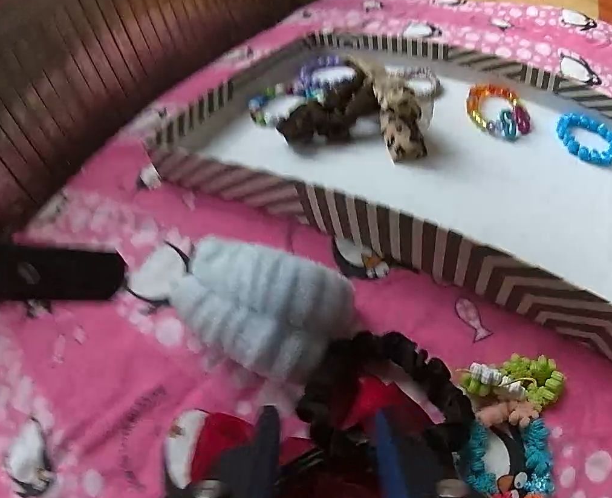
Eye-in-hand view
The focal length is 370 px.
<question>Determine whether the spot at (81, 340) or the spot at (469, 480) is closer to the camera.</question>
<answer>the spot at (469, 480)</answer>
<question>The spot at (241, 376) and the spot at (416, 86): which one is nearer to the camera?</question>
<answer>the spot at (241, 376)</answer>
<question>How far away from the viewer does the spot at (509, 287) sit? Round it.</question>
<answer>0.14 m</answer>
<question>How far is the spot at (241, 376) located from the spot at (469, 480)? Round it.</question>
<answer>0.11 m</answer>
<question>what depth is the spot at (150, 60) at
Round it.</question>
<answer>0.49 m</answer>
